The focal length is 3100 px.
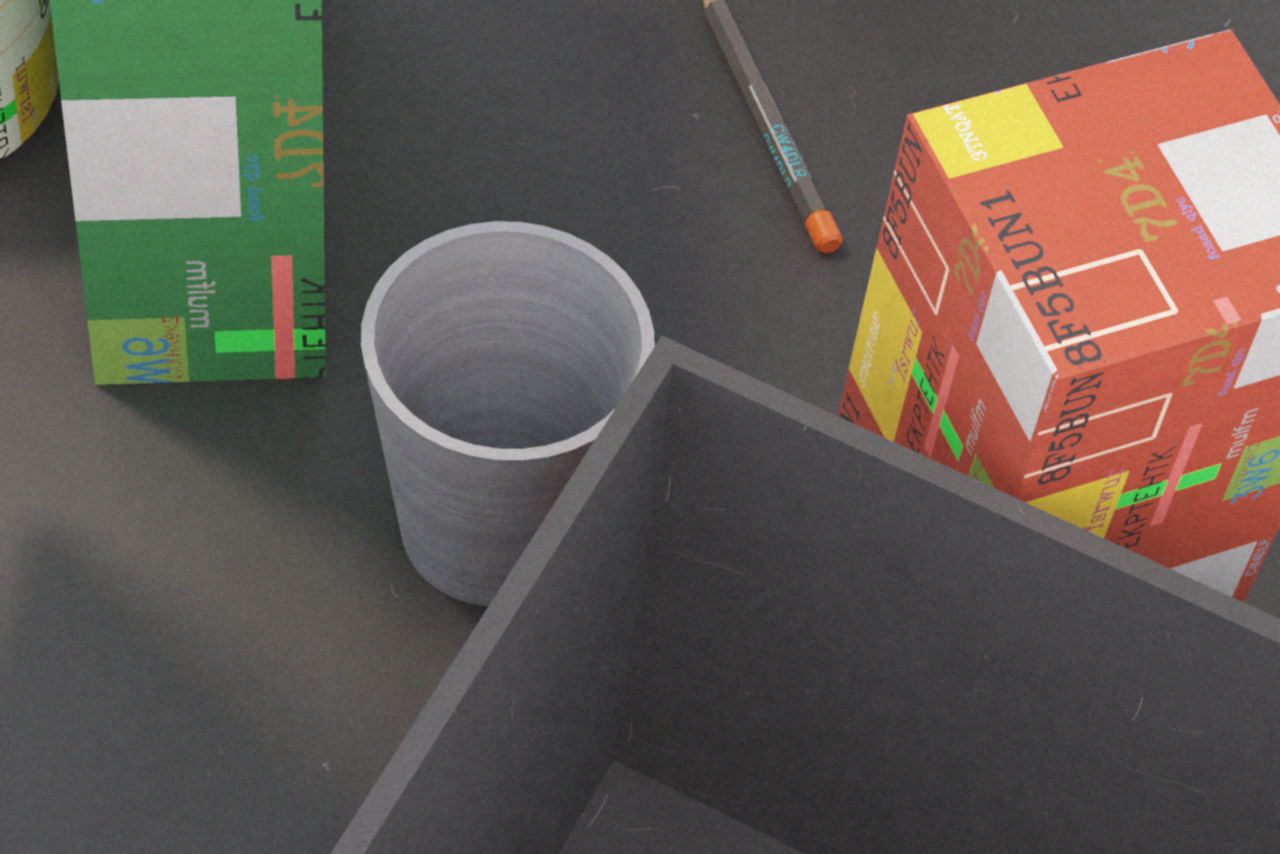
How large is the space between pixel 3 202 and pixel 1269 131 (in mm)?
369

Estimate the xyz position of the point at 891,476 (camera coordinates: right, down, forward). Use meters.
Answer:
(0.049, 0.010, 0.609)

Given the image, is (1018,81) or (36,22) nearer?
(36,22)

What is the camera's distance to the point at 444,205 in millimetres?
849

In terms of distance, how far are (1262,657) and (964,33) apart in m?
0.342

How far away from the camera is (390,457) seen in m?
0.739

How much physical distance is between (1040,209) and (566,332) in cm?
18.6

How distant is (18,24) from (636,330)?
0.641 ft

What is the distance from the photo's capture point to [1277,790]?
628mm

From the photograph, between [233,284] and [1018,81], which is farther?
[1018,81]

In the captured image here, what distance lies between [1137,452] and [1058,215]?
2.05 inches

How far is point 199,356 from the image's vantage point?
0.800m

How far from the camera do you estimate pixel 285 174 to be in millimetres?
742

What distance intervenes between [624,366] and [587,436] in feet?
0.124

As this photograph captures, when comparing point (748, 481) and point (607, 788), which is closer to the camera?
point (748, 481)

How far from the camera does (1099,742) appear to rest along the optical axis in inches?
25.42

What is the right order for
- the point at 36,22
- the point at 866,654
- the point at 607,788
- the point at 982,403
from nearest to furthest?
the point at 982,403 → the point at 866,654 → the point at 607,788 → the point at 36,22

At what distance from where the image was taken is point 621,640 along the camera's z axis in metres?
0.694

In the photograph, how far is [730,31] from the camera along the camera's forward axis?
2.895ft

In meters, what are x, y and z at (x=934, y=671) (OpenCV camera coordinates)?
(0.062, 0.052, 0.655)

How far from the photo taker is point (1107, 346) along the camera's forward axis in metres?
0.586

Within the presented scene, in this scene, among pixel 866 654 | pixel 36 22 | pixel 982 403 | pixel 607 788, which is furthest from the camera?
pixel 36 22

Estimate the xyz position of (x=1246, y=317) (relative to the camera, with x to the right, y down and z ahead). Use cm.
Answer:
(11.6, -2.1, 59.3)
